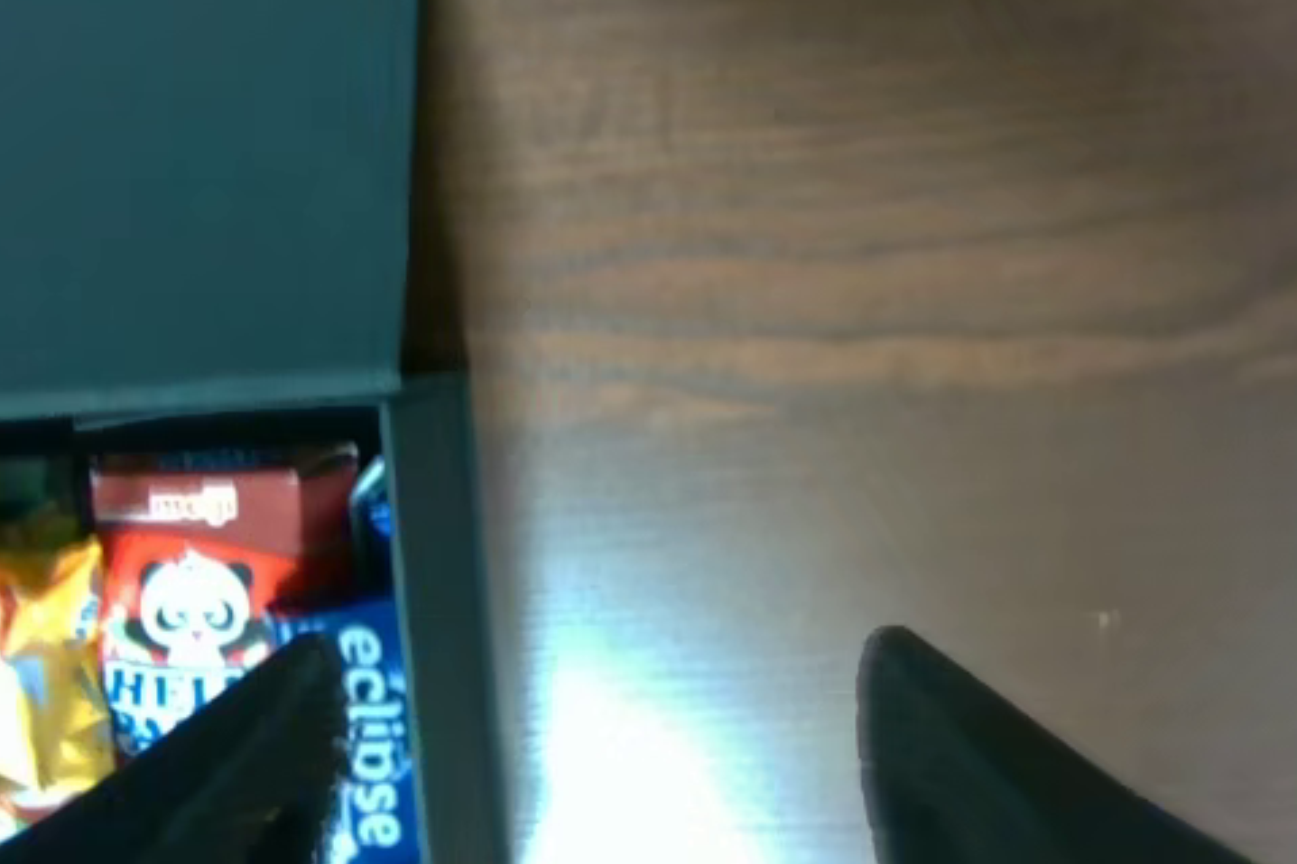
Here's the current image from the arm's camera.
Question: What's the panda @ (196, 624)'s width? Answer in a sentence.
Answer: The panda @ (196, 624) has a width of 3.1 cm.

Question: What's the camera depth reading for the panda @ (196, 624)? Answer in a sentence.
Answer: The camera is separated from the panda @ (196, 624) by 24.2 cm.

